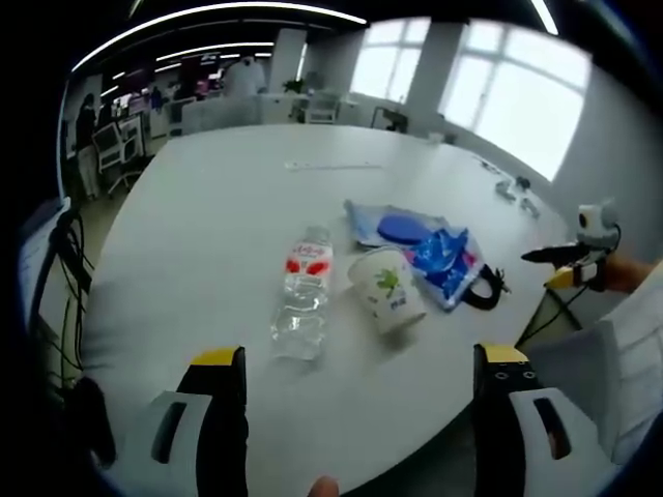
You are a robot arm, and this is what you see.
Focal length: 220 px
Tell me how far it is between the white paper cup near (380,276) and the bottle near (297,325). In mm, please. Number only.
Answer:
97
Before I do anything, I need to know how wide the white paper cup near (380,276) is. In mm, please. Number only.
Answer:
61
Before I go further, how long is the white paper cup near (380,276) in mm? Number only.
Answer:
87
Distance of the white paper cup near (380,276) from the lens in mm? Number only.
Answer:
227
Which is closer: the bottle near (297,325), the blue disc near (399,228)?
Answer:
bottle
